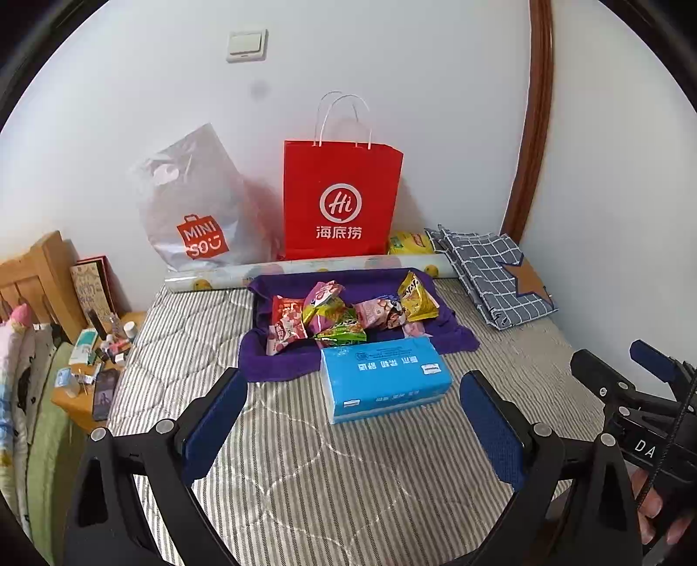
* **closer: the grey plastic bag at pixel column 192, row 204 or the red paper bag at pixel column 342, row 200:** grey plastic bag
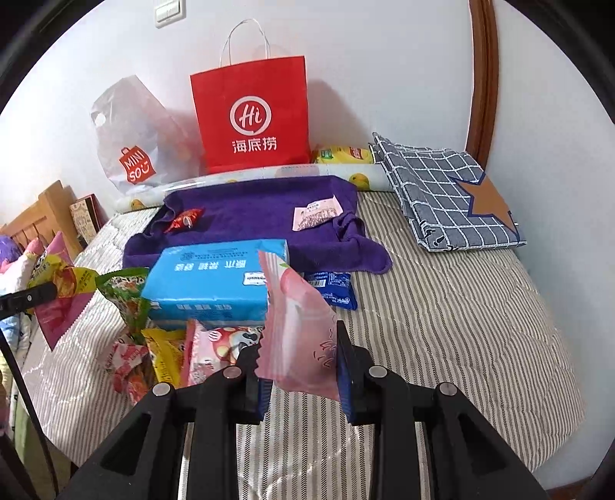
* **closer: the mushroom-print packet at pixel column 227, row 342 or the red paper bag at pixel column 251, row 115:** mushroom-print packet
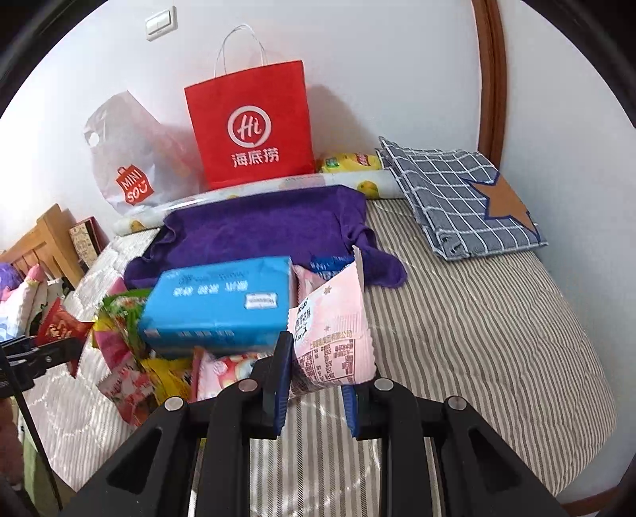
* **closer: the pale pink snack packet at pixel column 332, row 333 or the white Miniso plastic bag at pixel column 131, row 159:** pale pink snack packet
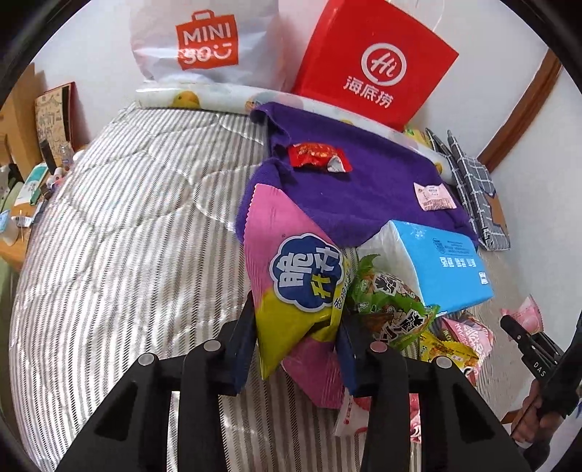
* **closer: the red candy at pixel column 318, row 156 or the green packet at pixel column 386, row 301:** green packet
